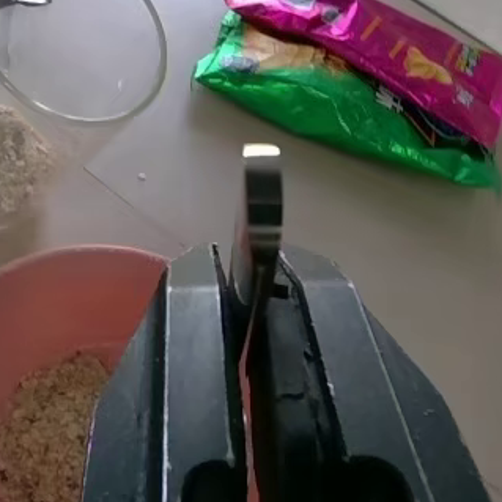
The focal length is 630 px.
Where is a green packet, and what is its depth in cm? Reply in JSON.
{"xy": [301, 87], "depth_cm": 39.1}
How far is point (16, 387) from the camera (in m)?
0.236
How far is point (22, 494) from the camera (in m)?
0.219
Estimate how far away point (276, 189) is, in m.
0.064
